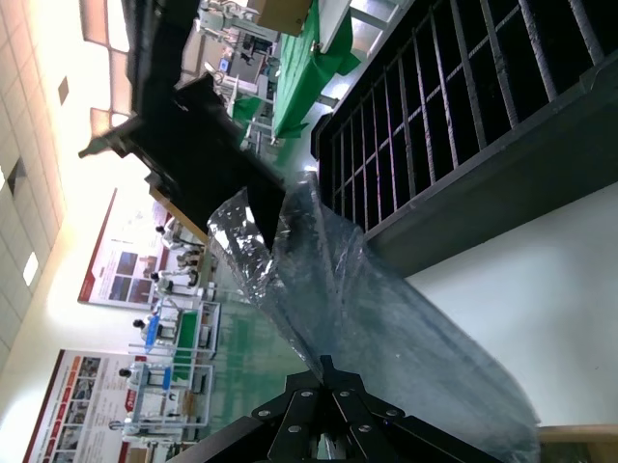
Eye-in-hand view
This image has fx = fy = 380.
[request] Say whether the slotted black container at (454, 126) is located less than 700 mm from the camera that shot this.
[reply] Yes.
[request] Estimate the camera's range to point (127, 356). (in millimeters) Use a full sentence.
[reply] The camera is separated from point (127, 356) by 6808 mm.
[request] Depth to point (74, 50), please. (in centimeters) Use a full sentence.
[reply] Point (74, 50) lies at roughly 645.4 cm from the camera.
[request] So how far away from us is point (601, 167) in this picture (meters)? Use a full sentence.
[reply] The camera is separated from point (601, 167) by 0.364 m.
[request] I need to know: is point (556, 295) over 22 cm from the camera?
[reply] Yes.
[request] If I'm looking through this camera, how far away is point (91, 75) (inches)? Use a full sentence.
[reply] The depth of point (91, 75) is 276.2 in.
